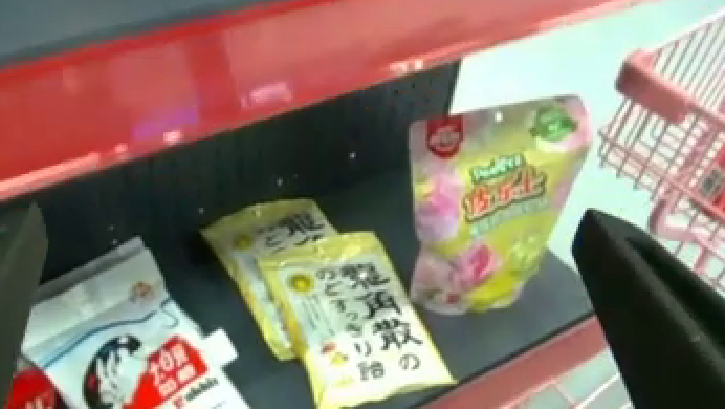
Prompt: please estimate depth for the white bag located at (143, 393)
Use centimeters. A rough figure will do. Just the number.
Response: 53

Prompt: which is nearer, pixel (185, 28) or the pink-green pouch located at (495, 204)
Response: pixel (185, 28)

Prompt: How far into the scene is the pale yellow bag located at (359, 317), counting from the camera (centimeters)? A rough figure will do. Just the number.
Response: 64

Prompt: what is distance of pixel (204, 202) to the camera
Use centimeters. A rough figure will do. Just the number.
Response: 71

